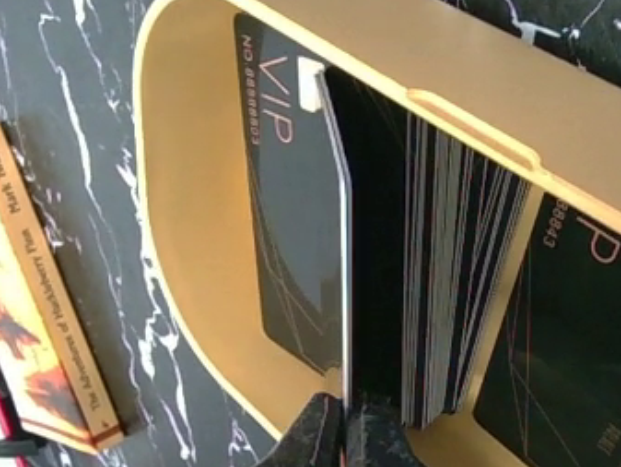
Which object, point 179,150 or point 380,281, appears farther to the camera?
point 179,150

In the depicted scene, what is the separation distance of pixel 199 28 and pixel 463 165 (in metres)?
0.066

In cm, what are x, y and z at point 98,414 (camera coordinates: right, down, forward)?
(-11.2, 9.6, 42.9)

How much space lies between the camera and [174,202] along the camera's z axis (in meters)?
0.207

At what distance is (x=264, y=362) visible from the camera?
8.19 inches

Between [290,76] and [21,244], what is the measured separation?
0.282 metres

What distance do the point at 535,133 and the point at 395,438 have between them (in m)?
0.048

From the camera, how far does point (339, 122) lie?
0.155m

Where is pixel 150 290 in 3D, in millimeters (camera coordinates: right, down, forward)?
(-66, 24, 339)

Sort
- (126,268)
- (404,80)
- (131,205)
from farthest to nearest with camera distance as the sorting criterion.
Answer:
1. (126,268)
2. (131,205)
3. (404,80)

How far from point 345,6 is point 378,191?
1.37 inches

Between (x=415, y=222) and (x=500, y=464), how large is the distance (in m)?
0.067

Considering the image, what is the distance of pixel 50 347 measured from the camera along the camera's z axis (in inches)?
16.57

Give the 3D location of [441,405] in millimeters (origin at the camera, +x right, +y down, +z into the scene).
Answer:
(30, 40, 181)

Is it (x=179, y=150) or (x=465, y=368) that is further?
(x=179, y=150)

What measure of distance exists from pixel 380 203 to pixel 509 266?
3.1 centimetres

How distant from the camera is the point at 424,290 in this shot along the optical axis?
0.543ft

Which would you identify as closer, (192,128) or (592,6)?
(592,6)

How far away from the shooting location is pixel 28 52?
0.352m

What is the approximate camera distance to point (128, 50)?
28.4cm

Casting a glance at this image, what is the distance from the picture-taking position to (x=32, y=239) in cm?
41.4

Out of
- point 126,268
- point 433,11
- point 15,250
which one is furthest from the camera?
point 15,250

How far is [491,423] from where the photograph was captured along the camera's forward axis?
18.7cm
